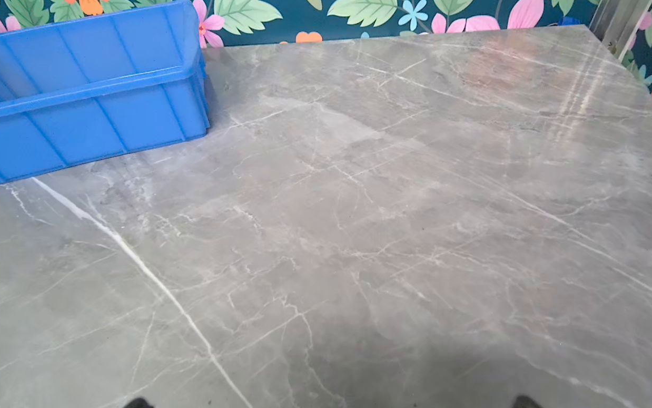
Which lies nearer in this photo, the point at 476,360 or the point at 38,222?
the point at 476,360

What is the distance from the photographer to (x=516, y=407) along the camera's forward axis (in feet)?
0.296

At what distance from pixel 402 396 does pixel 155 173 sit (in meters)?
0.232

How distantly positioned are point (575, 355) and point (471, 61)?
0.909 feet

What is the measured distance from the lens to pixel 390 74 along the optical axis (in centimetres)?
35.3

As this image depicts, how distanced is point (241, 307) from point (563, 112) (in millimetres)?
290

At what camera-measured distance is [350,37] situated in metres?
0.421

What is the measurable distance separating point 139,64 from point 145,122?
113 millimetres

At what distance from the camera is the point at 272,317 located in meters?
0.194

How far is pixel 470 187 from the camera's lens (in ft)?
0.810

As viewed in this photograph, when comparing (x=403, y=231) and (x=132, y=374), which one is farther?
(x=403, y=231)

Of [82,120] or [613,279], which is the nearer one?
[613,279]

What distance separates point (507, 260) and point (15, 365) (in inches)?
10.90

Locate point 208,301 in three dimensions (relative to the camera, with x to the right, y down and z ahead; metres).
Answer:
(-0.067, 0.053, 0.204)

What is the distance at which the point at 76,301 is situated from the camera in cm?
21.0

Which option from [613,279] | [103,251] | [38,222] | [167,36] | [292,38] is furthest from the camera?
[292,38]

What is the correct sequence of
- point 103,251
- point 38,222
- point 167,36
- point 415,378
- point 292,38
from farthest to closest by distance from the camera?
1. point 292,38
2. point 167,36
3. point 38,222
4. point 103,251
5. point 415,378

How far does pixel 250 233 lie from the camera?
234mm

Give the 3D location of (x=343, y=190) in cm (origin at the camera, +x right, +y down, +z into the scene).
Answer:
(1.3, -0.9, 25.4)

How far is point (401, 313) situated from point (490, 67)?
26.6cm

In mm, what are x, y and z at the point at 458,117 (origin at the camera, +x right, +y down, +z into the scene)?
(111, -68, 301)

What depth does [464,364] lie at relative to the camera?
0.561 feet

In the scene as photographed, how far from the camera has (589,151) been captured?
263 millimetres
